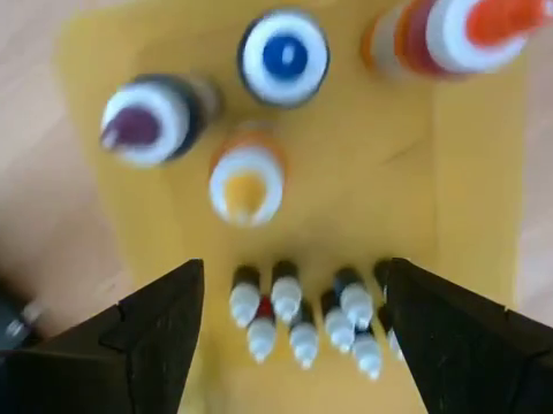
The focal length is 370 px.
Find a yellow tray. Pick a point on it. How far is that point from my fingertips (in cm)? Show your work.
Where the fingertips would meet: at (283, 276), depth: about 11.0 cm
Yellow tray: at (402, 150), depth: about 22.2 cm
Forward = object depth - fingertip depth = 22.2 - 11.0 = 11.2 cm
Right of the fingertips: about 8.2 cm
Down from the fingertips: about -5.6 cm
Total distance = sqrt(forward^2 + right^2 + down^2) = sqrt(11.2^2 + 8.2^2 + (-5.6)^2) = 15.0 cm
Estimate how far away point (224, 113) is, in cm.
21.7
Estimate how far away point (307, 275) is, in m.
0.253
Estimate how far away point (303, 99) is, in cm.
13.0
